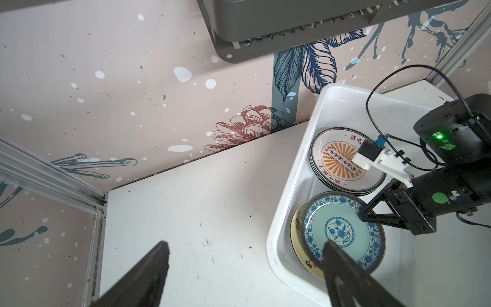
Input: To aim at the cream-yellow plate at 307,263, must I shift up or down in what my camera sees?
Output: Needs to go down.
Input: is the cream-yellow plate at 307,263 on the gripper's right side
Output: yes
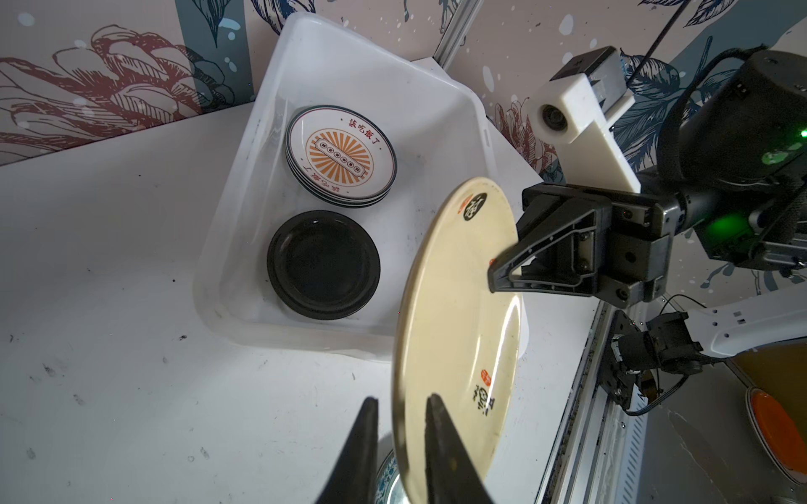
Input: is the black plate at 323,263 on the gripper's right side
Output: no
